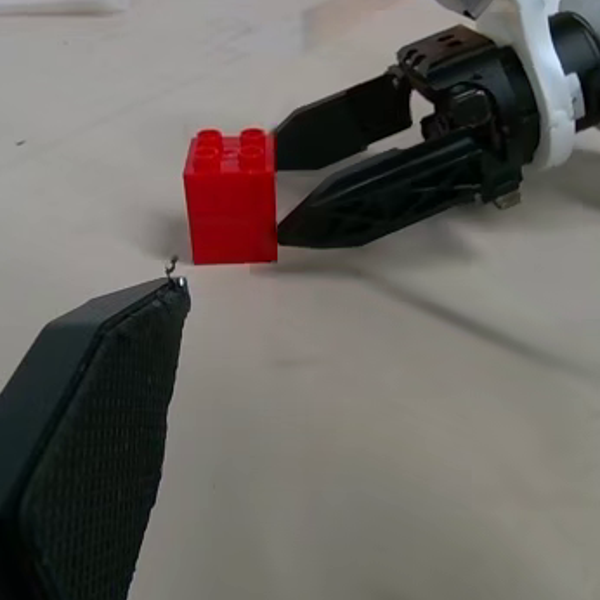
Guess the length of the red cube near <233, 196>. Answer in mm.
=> 48 mm
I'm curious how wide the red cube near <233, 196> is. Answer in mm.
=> 32 mm
